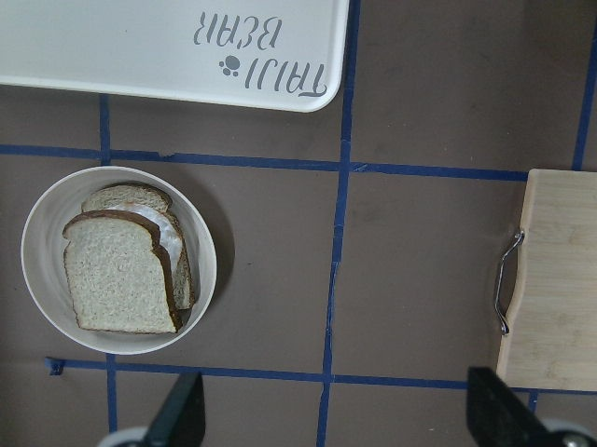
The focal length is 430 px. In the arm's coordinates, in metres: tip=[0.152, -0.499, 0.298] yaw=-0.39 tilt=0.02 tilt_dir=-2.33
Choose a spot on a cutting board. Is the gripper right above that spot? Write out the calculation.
Cutting board: at (548, 351)
Spot straight below the gripper: (314, 240)
Error right in the image: about 0.248 m
Error up in the image: about -0.126 m
Image right, in the arm's axes = (cos(yaw), sin(yaw)) = (cos(-0.39), sin(-0.39)) = (0.925, -0.380)
Image up, in the arm's axes = (-sin(yaw), cos(yaw)) = (0.380, 0.925)
Move = error right * image right + error up * image up = 0.248 * (0.925, -0.380) + (-0.126) * (0.380, 0.925) = (0.182, -0.211) m
New position = tip + move = (0.152, -0.499) + (0.182, -0.211) = (0.334, -0.710) m
Length of the move = sqrt(0.182^2 + (-0.211)^2) = 0.279 m
Lined up (within 0.02 m)? 0.279 >= 0.02, so no
